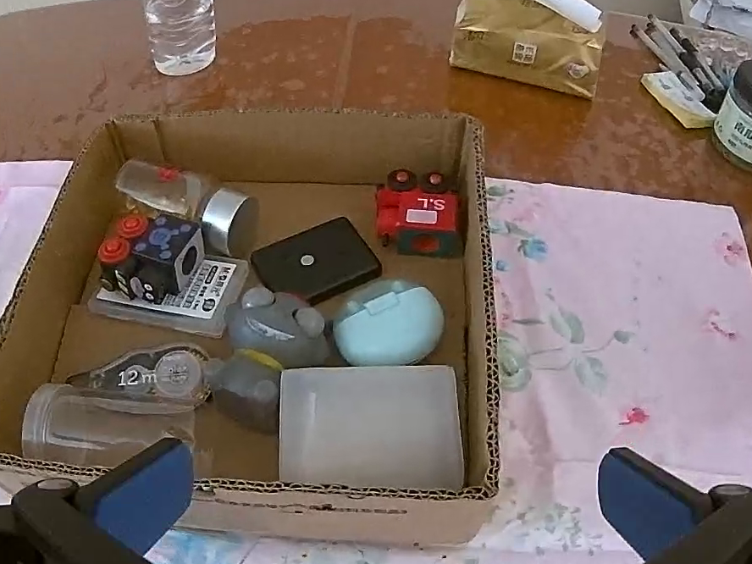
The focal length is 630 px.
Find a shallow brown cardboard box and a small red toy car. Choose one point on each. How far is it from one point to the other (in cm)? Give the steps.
Shallow brown cardboard box: at (313, 166), depth ≈ 42.0 cm
Small red toy car: at (417, 208), depth ≈ 37.8 cm
Difference in the image plane ≈ 7.8 cm
Depth difference = 42.0 − 37.8 = 4.2 cm
Total distance = √(difference in the image plane² + depth difference²) = √(7.8² + 4.2²) = 8.9 cm
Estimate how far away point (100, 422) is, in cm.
27.1
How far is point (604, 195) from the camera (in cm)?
45.1
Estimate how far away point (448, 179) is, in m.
0.393
